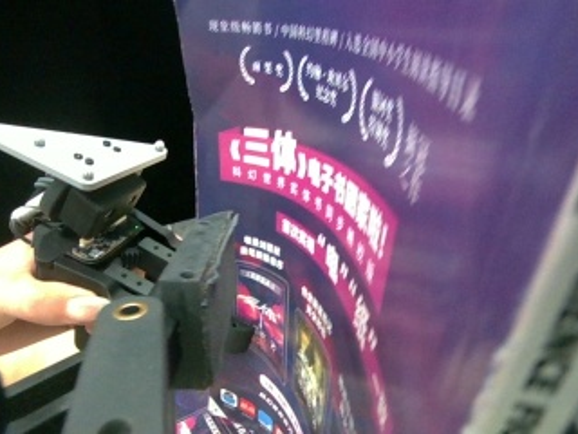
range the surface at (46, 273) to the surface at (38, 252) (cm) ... 1.3
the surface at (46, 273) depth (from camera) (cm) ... 21.2
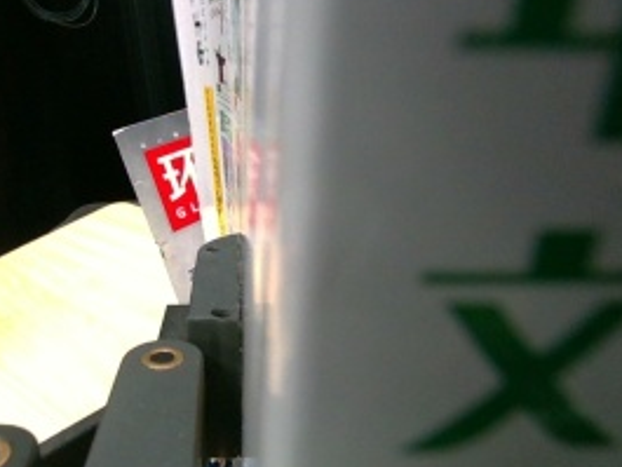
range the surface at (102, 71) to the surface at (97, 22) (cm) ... 15.7
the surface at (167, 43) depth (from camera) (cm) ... 163.5
